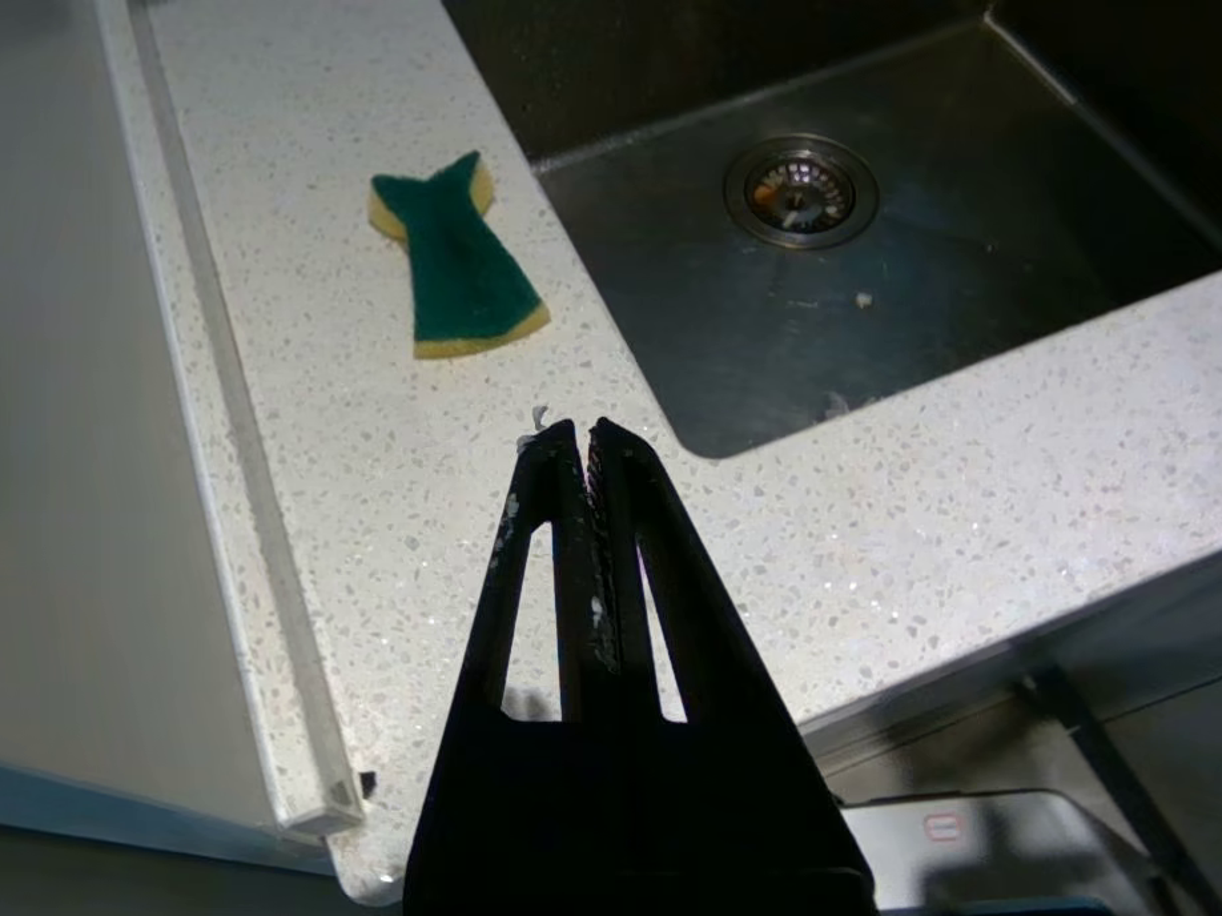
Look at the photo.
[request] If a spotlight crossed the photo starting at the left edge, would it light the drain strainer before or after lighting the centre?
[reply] after
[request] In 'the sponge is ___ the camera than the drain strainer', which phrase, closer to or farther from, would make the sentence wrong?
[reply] farther from
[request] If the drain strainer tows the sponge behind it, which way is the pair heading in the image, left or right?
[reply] right
